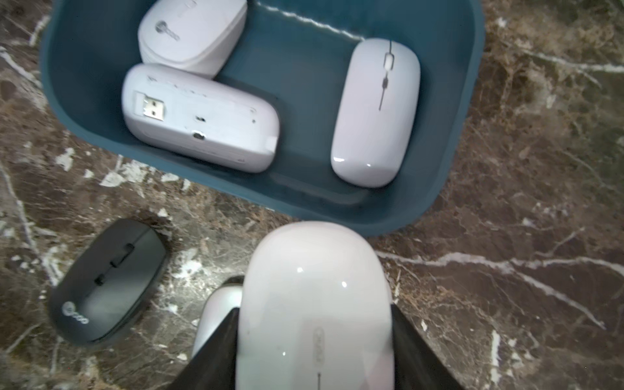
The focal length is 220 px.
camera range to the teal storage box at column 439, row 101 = 149 mm
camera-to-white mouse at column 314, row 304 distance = 74 mm
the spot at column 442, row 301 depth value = 184 mm
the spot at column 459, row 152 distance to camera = 189 mm
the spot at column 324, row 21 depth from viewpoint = 188 mm
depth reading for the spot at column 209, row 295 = 186 mm
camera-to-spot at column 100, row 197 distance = 191 mm
